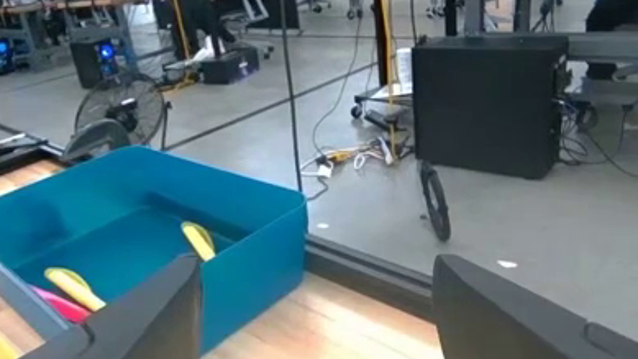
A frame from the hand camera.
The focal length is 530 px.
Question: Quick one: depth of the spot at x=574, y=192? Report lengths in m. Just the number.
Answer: 2.30

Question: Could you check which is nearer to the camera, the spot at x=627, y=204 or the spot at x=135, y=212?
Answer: spot at x=135, y=212

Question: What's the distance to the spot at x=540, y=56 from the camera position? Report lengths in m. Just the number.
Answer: 2.15

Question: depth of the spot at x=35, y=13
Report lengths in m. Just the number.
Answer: 5.41

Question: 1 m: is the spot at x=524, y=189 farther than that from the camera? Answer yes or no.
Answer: yes

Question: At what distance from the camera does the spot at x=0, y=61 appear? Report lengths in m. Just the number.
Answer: 5.40

